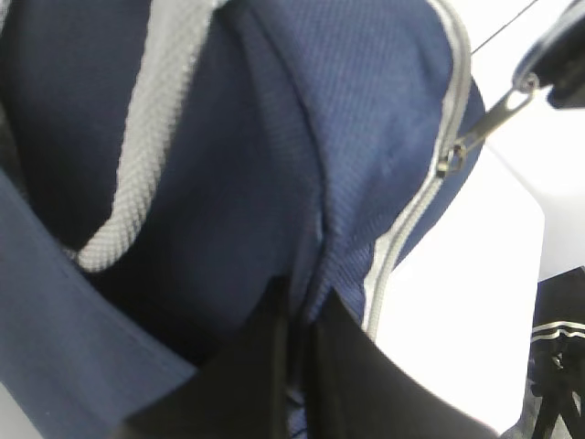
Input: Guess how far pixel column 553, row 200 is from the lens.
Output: 67.3 cm
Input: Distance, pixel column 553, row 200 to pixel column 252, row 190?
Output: 68.0 cm
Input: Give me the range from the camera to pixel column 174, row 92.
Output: 11.3 cm
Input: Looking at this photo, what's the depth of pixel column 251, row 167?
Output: 11.9 cm
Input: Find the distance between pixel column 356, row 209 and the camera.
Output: 10.4 cm
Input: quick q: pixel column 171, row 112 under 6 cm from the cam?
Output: nope
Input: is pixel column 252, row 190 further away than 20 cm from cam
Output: nope
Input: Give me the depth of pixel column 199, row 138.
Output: 12.1 cm
